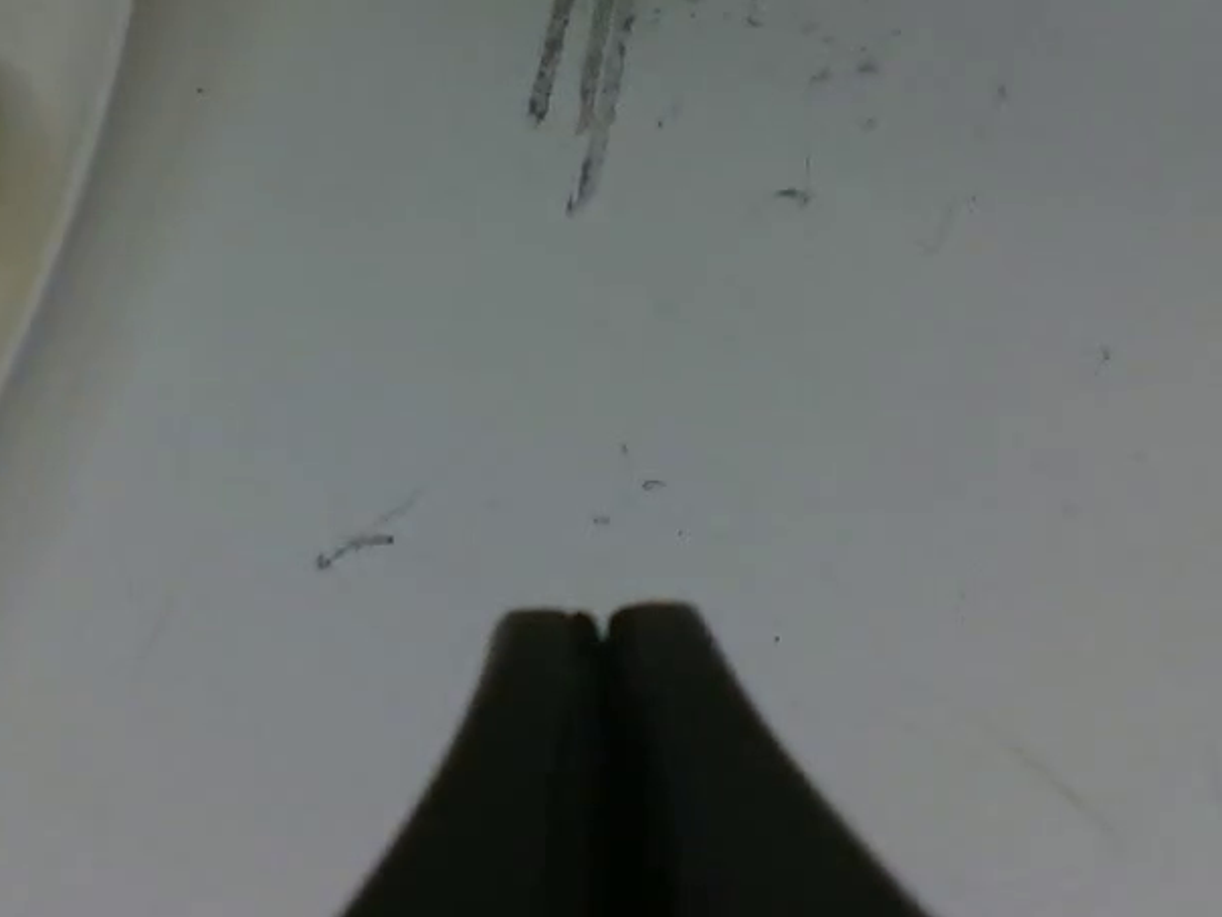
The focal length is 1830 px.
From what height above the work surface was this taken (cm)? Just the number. 38.0
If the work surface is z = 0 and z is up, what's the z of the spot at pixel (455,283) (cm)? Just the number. 0.0
